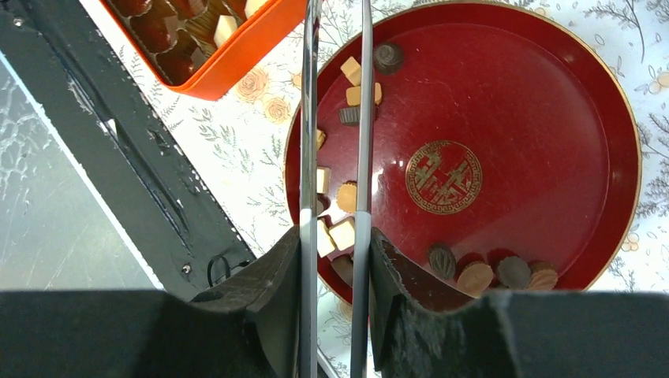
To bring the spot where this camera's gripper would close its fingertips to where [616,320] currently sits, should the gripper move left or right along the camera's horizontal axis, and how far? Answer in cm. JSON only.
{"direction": "right", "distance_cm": 2.8}

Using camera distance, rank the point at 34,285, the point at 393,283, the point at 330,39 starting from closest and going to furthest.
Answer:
the point at 393,283 → the point at 330,39 → the point at 34,285

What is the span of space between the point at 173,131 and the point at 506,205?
35.4 cm

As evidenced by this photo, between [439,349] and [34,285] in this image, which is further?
[34,285]

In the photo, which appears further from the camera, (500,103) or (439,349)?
(500,103)

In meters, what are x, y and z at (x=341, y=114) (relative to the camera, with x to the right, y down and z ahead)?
(0.004, -0.073, 0.316)

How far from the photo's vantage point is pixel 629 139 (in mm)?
272

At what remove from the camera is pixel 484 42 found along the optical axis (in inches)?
11.90

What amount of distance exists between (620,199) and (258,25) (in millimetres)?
344

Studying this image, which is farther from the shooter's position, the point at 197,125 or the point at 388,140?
the point at 197,125

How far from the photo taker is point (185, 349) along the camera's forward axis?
3.6 cm

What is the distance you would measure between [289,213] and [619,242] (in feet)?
0.964

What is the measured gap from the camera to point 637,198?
27.2 cm

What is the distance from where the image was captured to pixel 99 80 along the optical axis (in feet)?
1.276

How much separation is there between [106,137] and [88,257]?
0.150 meters

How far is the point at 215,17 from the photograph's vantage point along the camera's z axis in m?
0.327

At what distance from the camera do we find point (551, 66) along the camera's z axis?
0.294m

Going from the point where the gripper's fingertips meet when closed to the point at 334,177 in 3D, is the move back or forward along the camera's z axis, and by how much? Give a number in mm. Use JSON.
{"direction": "forward", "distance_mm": 193}

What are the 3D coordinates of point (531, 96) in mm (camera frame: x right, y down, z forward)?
(172, -86, 300)

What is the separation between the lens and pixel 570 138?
29.8 centimetres

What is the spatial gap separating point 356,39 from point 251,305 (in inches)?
11.34

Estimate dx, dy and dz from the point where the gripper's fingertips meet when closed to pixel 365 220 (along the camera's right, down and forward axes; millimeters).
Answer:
(11, -9, -30)

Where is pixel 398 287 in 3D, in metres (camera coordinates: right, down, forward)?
(0.015, 0.023, 0.082)

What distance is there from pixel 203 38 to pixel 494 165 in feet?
1.010

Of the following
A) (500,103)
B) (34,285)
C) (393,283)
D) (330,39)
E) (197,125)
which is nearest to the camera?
(393,283)

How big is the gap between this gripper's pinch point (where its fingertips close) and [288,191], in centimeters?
19.0

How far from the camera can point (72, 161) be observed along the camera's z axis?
1.327 ft
